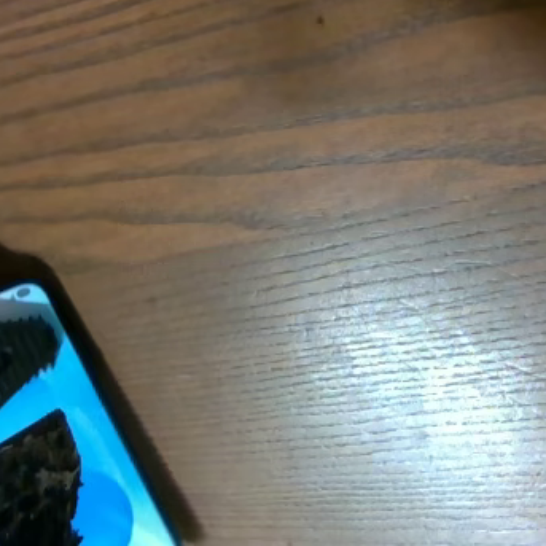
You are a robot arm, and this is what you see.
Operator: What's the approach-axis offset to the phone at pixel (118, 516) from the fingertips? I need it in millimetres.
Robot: about 92 millimetres
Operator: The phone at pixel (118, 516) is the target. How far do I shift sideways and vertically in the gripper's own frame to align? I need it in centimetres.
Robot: 9 centimetres left and 14 centimetres down
